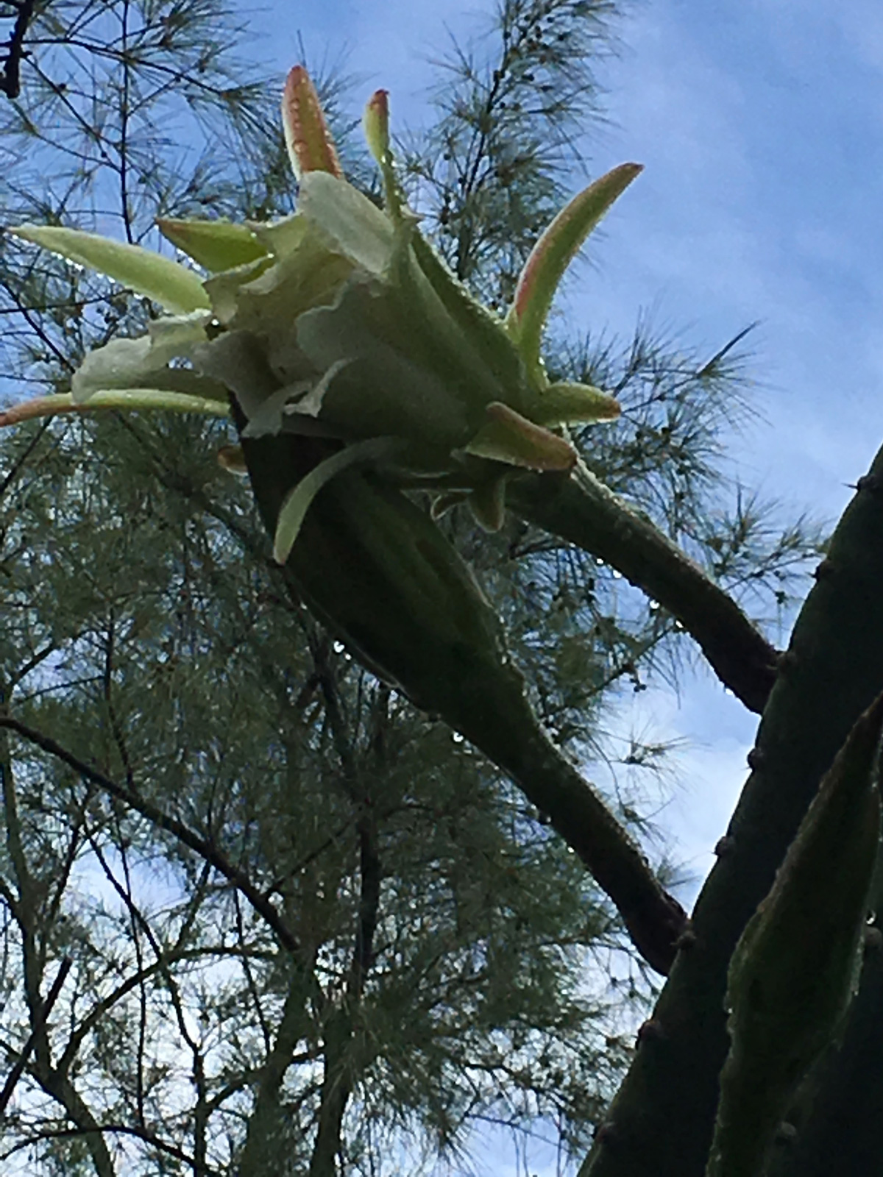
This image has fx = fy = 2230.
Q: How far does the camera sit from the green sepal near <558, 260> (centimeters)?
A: Somewhere near 57.0 cm.
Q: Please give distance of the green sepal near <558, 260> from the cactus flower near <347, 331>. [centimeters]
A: 7.3 cm or so.
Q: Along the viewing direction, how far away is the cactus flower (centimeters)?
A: Roughly 52.4 cm from the viewpoint.
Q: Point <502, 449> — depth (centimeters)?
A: Somewhere near 53.8 cm.
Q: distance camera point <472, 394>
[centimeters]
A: Maybe 54.1 cm.
